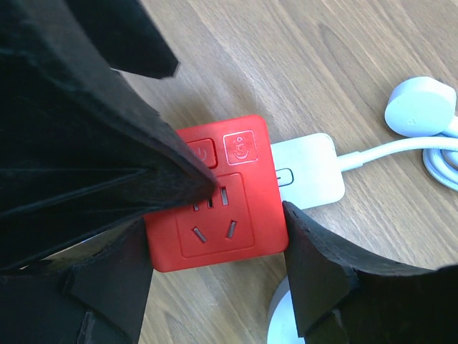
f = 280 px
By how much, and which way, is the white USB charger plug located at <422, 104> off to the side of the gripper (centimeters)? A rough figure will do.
right by 12cm

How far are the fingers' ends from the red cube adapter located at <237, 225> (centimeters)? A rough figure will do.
3cm

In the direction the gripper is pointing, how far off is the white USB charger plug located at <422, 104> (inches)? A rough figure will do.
2in

